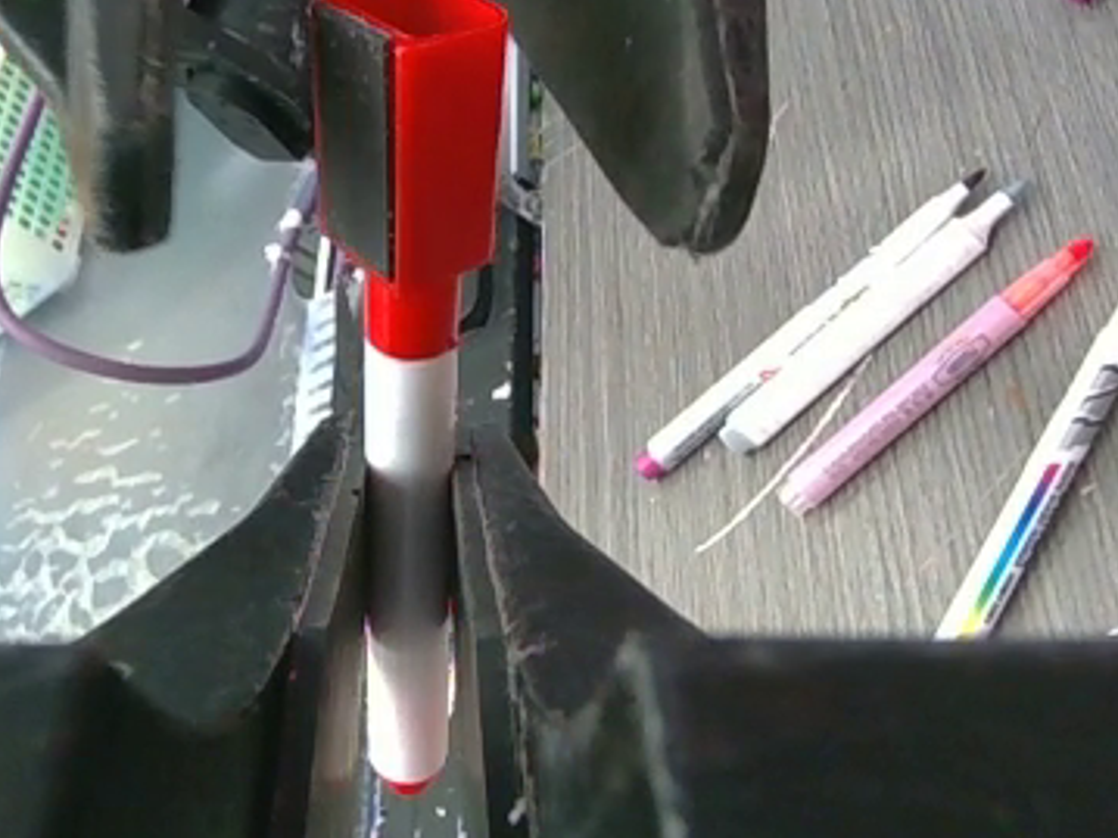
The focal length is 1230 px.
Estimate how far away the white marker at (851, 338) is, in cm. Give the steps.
Actual size ≈ 10.8 cm
Endpoints: (731, 444), (1021, 189)
Size in pixels = √((1021 − 731)² + (444 − 189)²) = 386 px
Distance from the camera = focal length × actual size / size in pixels = 1230 × 10.8 / 386 = 34.4 cm
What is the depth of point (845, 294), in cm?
35.7
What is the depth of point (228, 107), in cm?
47.9
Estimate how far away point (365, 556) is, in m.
0.123
